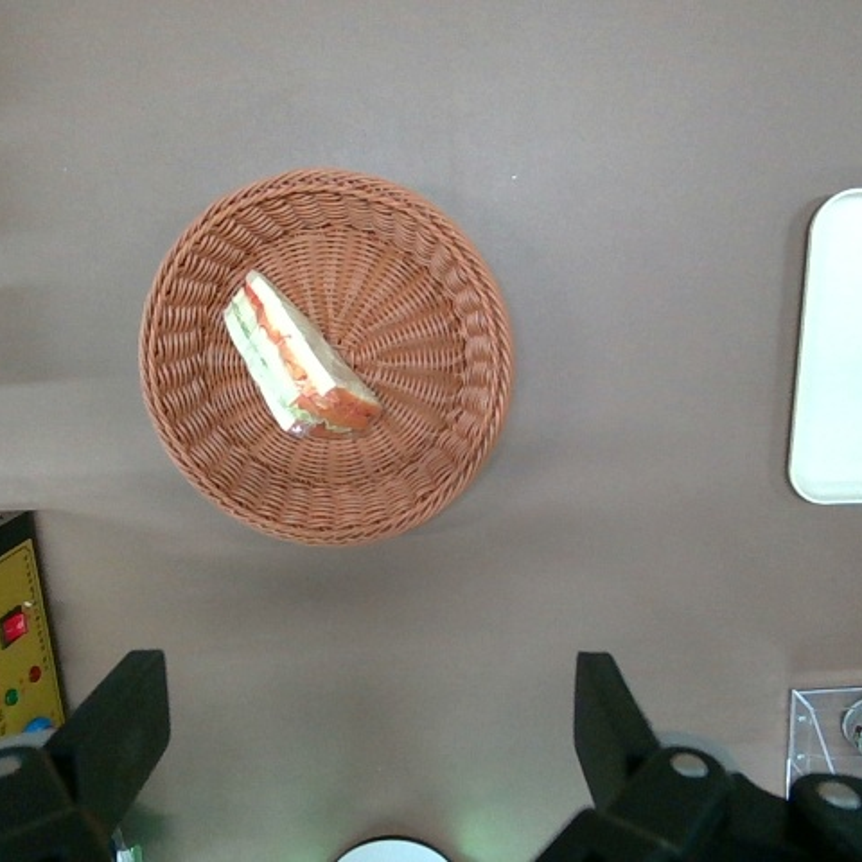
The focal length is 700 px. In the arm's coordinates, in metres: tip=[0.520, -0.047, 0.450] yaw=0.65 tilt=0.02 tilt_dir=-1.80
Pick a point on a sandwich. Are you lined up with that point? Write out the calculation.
Sandwich: at (313, 395)
Spot straight below the gripper: (420, 409)
Gap right in the image ≈ -0.070 m
Gap up in the image ≈ 0.025 m
Image right, in the arm's axes = (cos(yaw), sin(yaw)) = (cos(0.65), sin(0.65)) = (0.796, 0.605)
Image up, in the arm's axes = (-sin(yaw), cos(yaw)) = (-0.605, 0.796)
Move = gap right × image right + gap up × image up = -0.070 × (0.796, 0.605) + 0.025 × (-0.605, 0.796) = (-0.071, -0.022) m
Goal = tip + move = (0.520, -0.047) + (-0.071, -0.022) = (0.449, -0.069) m
Distance to move = √((-0.071)² + (-0.022)²) = 0.074 m
Lined up (within 0.02 m)? 0.074 ≥ 0.02, so no
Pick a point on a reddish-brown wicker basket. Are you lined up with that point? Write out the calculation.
Reddish-brown wicker basket: at (390, 279)
Spot straight below the gripper: (420, 409)
Gap right in the image ≈ -0.023 m
Gap up in the image ≈ 0.108 m
Image right, in the arm's axes = (cos(yaw), sin(yaw)) = (cos(0.65), sin(0.65)) = (0.796, 0.605)
Image up, in the arm's axes = (-sin(yaw), cos(yaw)) = (-0.605, 0.796)
Move = gap right × image right + gap up × image up = -0.023 × (0.796, 0.605) + 0.108 × (-0.605, 0.796) = (-0.084, 0.072) m
Goal = tip + move = (0.520, -0.047) + (-0.084, 0.072) = (0.436, 0.025) m
Distance to move = √((-0.084)² + 0.072²) = 0.111 m
Lined up (within 0.02 m)? 0.111 ≥ 0.02, so no
